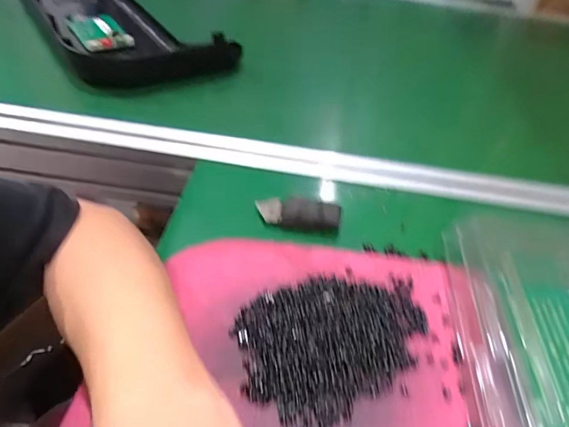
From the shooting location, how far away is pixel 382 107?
129.0cm

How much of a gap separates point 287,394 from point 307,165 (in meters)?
0.24

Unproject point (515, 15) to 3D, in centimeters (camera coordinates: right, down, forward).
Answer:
(52.8, -45.2, 90.5)

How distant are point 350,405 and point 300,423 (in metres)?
0.03

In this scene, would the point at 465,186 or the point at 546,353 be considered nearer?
the point at 546,353

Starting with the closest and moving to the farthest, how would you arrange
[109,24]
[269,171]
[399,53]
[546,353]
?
[546,353]
[269,171]
[109,24]
[399,53]

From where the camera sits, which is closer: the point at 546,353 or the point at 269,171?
the point at 546,353

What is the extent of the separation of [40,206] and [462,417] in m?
0.30

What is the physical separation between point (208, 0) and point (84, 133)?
1.824 ft

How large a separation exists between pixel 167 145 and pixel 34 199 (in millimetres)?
174

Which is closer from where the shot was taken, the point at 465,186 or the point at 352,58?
the point at 465,186

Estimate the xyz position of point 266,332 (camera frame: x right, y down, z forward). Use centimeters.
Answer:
(-1.2, 7.9, 26.9)

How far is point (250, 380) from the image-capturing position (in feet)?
0.82

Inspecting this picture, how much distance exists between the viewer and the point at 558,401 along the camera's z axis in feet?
0.75

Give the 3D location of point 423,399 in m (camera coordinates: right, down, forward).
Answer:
(0.087, 0.117, 0.251)

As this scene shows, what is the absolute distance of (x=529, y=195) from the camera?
41.3 centimetres

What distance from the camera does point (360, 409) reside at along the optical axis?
24.4 centimetres

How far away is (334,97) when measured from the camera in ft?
4.25

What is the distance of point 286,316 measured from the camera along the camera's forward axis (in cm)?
27.7

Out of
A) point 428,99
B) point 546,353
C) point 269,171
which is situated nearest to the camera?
point 546,353

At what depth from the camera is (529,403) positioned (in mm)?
219

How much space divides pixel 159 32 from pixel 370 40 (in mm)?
628

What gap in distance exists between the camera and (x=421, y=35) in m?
0.99
